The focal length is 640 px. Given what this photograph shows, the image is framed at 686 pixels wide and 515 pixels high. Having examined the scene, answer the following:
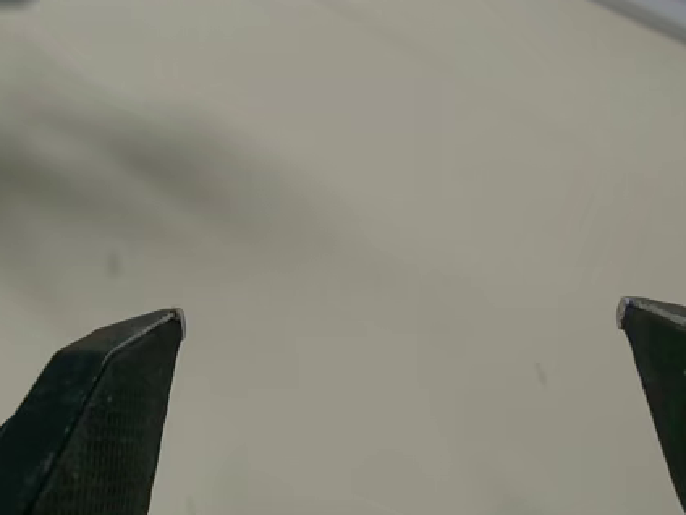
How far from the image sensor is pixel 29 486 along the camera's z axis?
0.059 metres

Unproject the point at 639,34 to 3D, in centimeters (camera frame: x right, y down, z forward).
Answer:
(19.2, -14.4, 40.4)

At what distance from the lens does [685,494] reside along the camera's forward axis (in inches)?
3.28

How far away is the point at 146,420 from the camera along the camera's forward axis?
8.5cm

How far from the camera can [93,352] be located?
7.6 centimetres

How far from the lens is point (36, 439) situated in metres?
0.064

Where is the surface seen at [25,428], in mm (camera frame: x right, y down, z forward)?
(-33, 18, 65)

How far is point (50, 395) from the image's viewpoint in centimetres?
6.9

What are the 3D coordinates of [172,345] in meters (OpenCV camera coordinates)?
(-0.026, 0.014, 0.098)

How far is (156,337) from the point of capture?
91 mm

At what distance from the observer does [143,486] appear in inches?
3.26

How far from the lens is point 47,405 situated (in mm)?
68
